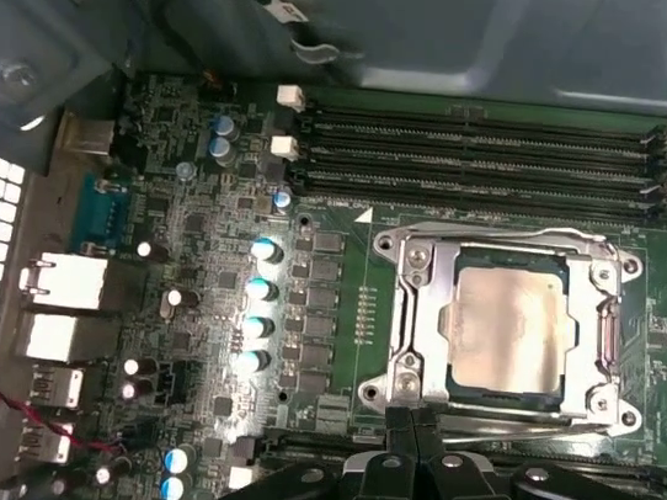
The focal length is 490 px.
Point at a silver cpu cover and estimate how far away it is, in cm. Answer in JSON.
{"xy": [506, 331], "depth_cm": 17.4}
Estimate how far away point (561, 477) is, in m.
0.104
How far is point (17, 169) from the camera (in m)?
0.151
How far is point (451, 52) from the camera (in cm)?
17.6
